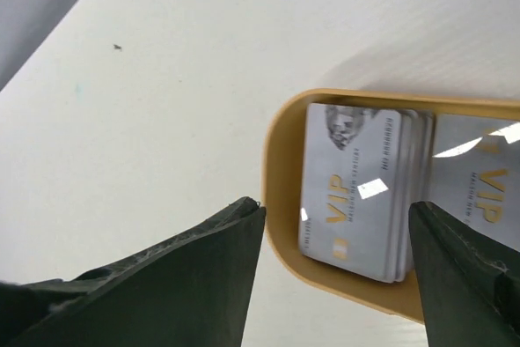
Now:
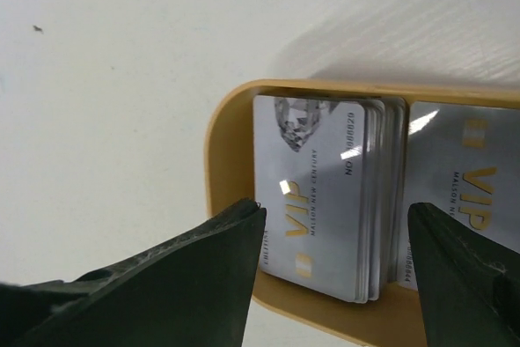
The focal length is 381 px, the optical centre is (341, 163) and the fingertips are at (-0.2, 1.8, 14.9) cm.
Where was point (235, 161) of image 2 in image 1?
[288, 157]
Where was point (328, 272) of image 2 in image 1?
[361, 254]
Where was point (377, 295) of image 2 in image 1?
[402, 277]
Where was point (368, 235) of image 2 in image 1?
[397, 224]
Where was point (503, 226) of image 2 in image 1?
[513, 220]
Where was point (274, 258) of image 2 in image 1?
[314, 242]
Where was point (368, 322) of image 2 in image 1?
[394, 297]
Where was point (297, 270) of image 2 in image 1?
[334, 253]
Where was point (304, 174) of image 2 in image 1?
[347, 169]
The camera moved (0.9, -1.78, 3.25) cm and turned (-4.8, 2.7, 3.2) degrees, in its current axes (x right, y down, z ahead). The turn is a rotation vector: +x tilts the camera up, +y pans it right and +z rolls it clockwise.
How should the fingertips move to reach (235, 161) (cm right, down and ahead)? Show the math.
Match in image 1: (288, 157)
Lens distortion: small
Without the rotation = (288, 157) rotated by (4.8, -2.7, -3.2) degrees = (268, 128)
Parallax in x = 268 − 235 = 33 px
Pixels from centre = 268 − 341 = -73 px
Depth = (focal length × move right − pixels from centre × move ahead) ÷ parallax = (381 × 0.9 − (-73) × 3.25) ÷ 33 = (342.9 − (-237.25)) ÷ 33 = 580.15 ÷ 33 = 17.6 cm
Right of the camera = (x − centre x) × depth ÷ focal length = (235 − 341) × 17.6 ÷ 381 = -4.9 cm
Down from the camera = (y − centre y) × depth ÷ focal length = (161 − 163) × 17.6 ÷ 381 = -0.1 cm
Offset = (right, down, depth) − fingertips = (-4.9, -0.1, 17.6) − (-0.2, 1.8, 14.9) = (-4.7, -1.9, 2.7) cm
Would the fingertips close on that exact spot? no
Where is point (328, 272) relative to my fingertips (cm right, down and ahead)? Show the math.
Match in image 1: (361, 254)
Lens distortion: small
Without the rotation = (361, 254) rotated by (4.8, -2.7, -3.2) degrees = (347, 220)
Parallax in y = 220 − 272 = -52 px
Pixels from centre = 220 − 163 = 57 px
Depth = (focal length × move down − pixels from centre × move ahead) ÷ parallax = (381 × (-1.78) − 57 × 3.25) ÷ (-52) = (-678.18 − 185.25) ÷ (-52) = -863.43 ÷ (-52) = 16.6 cm
Right of the camera = (x − centre x) × depth ÷ focal length = (328 − 341) × 16.6 ÷ 381 = -0.6 cm
Down from the camera = (y − centre y) × depth ÷ focal length = (272 − 163) × 16.6 ÷ 381 = 4.7 cm
Offset = (right, down, depth) − fingertips = (-0.6, 4.7, 16.6) − (-0.2, 1.8, 14.9) = (-0.4, 2.9, 1.7) cm
Would the fingertips close on that exact spot? no
